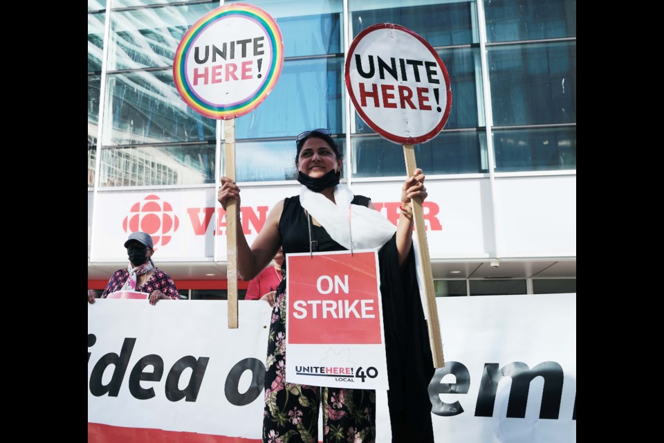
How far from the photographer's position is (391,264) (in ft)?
6.92

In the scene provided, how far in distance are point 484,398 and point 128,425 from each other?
2.06 meters

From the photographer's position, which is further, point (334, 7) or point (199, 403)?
point (334, 7)

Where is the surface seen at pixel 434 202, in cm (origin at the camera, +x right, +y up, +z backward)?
(162, 30, -805)

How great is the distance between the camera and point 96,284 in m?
9.57

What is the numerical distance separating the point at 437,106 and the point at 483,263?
6.26m

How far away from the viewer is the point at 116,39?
9.65 metres

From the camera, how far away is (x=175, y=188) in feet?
28.5

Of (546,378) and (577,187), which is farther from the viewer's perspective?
(546,378)

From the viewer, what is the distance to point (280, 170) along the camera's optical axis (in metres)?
8.65

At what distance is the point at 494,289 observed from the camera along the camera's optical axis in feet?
31.3

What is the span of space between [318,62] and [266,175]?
2192 mm

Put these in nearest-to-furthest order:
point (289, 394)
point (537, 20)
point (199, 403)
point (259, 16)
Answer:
point (289, 394), point (259, 16), point (199, 403), point (537, 20)

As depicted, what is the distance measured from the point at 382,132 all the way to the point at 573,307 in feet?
5.01

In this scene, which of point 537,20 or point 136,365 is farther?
point 537,20

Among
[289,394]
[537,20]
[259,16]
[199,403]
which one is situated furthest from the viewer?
[537,20]

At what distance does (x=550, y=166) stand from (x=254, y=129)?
498cm

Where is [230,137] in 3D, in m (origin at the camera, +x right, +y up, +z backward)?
(-0.45, 0.38, -2.27)

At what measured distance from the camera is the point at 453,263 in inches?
319

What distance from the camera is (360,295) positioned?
210cm

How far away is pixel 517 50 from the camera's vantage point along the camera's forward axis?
8.73 m

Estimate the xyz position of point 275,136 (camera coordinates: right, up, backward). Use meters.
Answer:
(-0.97, 1.47, -8.74)

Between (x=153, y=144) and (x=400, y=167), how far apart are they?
4.43m
